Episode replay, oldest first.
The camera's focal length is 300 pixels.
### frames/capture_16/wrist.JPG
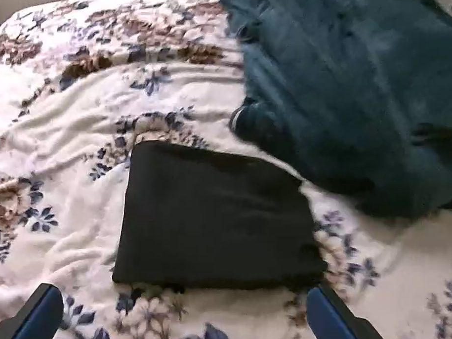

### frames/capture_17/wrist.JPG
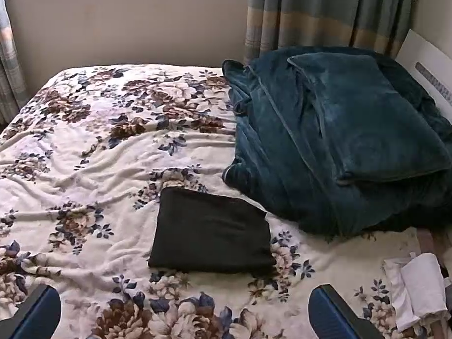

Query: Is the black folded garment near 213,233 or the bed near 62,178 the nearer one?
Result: the black folded garment
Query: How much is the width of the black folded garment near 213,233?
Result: approximately 11.5 inches
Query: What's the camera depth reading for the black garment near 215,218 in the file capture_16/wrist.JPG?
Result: approximately 17.3 inches
